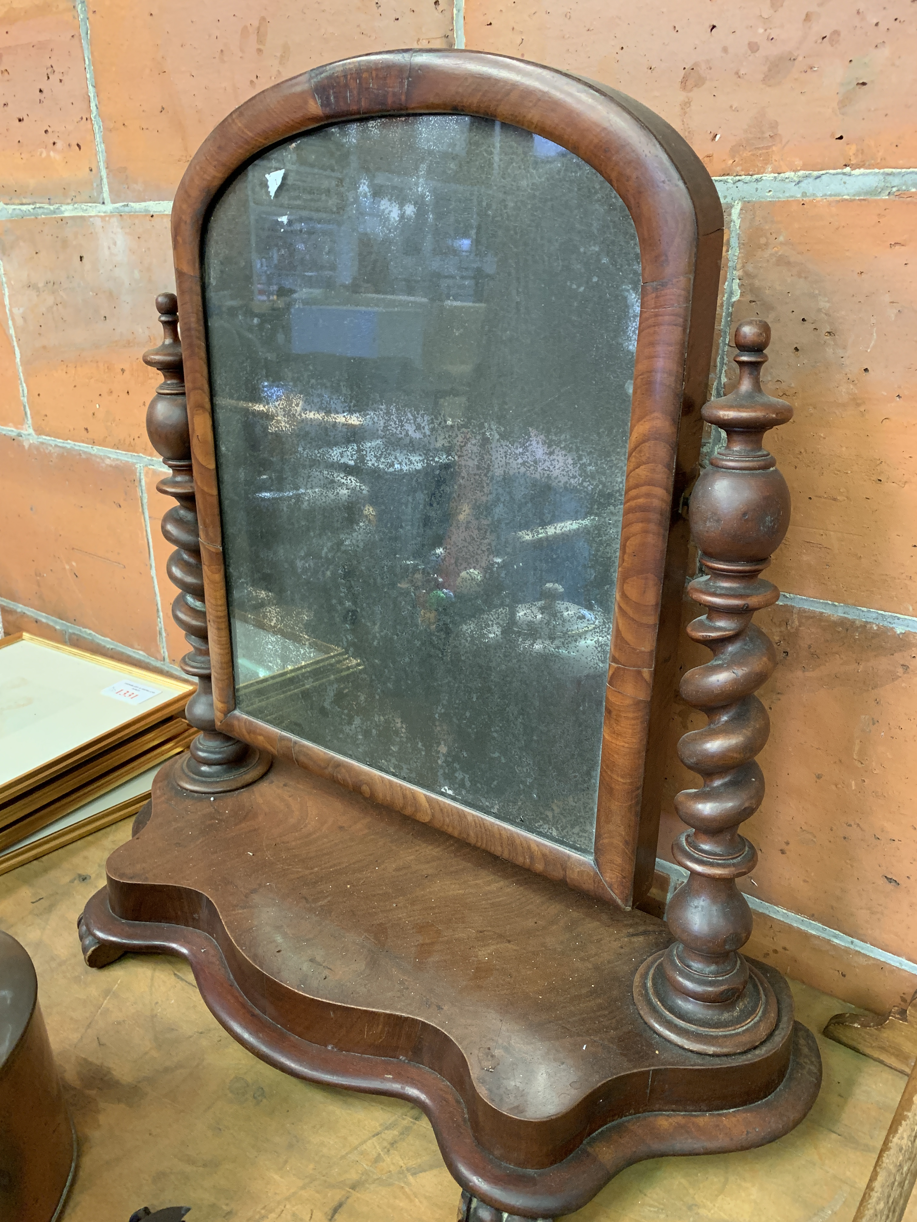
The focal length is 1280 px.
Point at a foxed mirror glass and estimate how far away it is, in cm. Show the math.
Position in the image: (424, 451)
Endpoints: (400, 121), (455, 799)
Span in the image = √((455 - 400)² + (799 - 121)²) = 680 px
Actual span ≈ 46.7 cm
Depth = focal length × actual span / span in the image = 1280 × 46.7 / 680 = 87.9 cm
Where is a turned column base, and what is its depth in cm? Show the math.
Position in the image: (704, 1016)
Endpoints: (633, 997), (774, 1026)
Span in the image = √((774 - 633)² + (1026 - 997)²) = 144 px
Actual span ≈ 9.6 cm
Depth = focal length × actual span / span in the image = 1280 × 9.6 / 144 = 85.3 cm
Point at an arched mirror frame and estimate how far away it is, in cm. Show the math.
Position in the image: (656, 412)
Endpoints: (454, 51), (594, 895)
Span in the image = √((594 - 454)² + (895 - 51)²) = 856 px
Actual span ≈ 52.6 cm
Depth = focal length × actual span / span in the image = 1280 × 52.6 / 856 = 78.7 cm
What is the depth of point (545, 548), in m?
0.84
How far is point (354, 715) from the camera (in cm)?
99.0
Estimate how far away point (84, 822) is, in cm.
119.0
